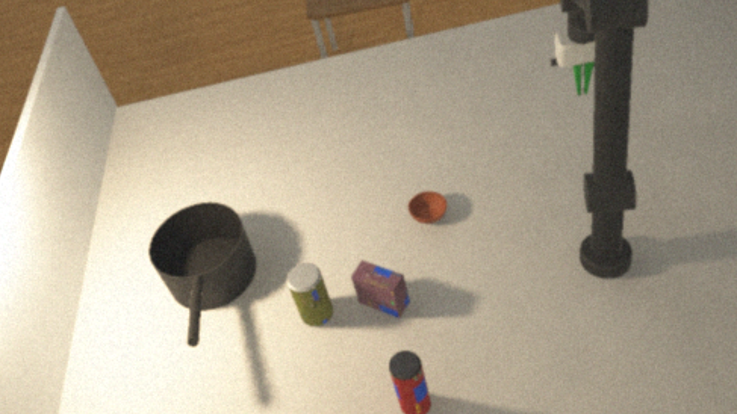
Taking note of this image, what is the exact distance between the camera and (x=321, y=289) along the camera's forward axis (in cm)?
140.5

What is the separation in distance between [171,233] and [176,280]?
165 mm

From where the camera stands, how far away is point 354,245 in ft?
5.207

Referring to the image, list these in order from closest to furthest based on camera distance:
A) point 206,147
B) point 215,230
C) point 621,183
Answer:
point 621,183, point 215,230, point 206,147

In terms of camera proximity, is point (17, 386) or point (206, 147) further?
point (206, 147)

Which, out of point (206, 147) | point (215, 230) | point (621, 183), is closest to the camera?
point (621, 183)

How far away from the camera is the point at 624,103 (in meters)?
1.165

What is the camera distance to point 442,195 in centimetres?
159.4

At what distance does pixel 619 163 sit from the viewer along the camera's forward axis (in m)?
1.245

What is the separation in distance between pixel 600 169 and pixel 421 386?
0.457 metres

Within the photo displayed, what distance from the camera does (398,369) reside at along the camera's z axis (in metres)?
1.224

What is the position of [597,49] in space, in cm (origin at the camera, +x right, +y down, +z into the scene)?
(33.4, -23.2, 111.8)

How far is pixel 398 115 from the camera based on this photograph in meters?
1.840

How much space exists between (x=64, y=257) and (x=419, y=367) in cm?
82.4

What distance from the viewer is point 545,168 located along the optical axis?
164.0 centimetres

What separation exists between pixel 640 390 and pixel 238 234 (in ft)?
2.739

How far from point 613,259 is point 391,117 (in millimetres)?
656

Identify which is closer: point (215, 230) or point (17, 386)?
point (17, 386)

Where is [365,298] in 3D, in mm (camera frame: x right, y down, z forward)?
(-7, 174, 1459)

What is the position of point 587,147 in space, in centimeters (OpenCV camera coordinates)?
(47.1, -13.0, 166.0)

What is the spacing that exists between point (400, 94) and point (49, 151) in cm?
84.7

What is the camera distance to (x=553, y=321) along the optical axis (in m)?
1.391
